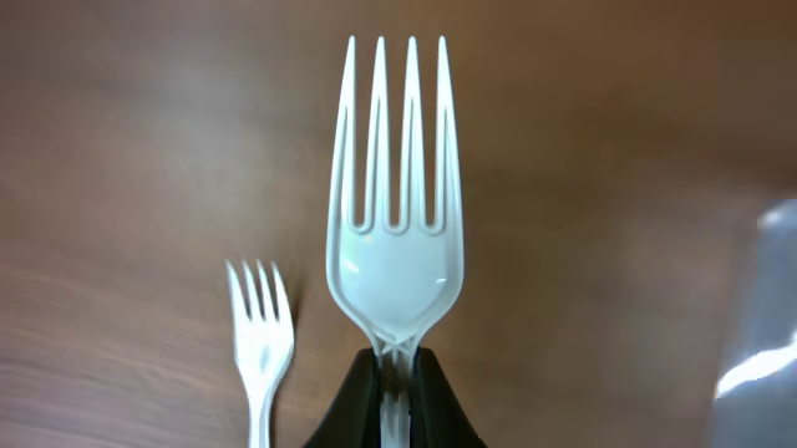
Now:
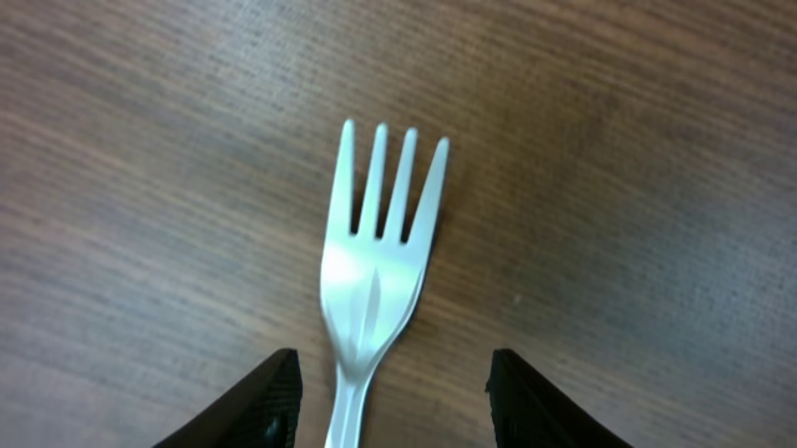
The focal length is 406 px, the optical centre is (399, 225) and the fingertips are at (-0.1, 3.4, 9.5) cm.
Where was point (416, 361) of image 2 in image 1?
[300, 394]
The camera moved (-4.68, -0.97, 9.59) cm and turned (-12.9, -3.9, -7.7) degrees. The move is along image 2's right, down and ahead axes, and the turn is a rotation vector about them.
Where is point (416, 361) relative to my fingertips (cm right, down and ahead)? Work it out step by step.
Same point in image 1: (300, 394)
Lens distortion: small
Without the rotation = (300, 394) rotated by (12.9, 3.9, 7.7) degrees = (320, 281)
Parallax in x = 320 - 416 = -96 px
Pixels from centre = 320 - 399 = -79 px
Depth = (focal length × move right - pixels from centre × move ahead) / parallax = (406 × (-4.68) - (-79) × 9.59) / (-96) = (-1900.08 - (-757.61)) / (-96) = -1142.47 / (-96) = 11.9 cm
Right of the camera = (x - centre x) × depth / focal length = (416 - 399) × 11.9 / 406 = 0.5 cm
Down from the camera = (y - centre y) × depth / focal length = (361 - 225) × 11.9 / 406 = 4.0 cm
Offset = (right, down, depth) - fingertips = (0.5, 4.0, 11.9) - (-0.1, 3.4, 9.5) = (0.6, 0.6, 2.4) cm
Would closing now pinch that exact spot? no
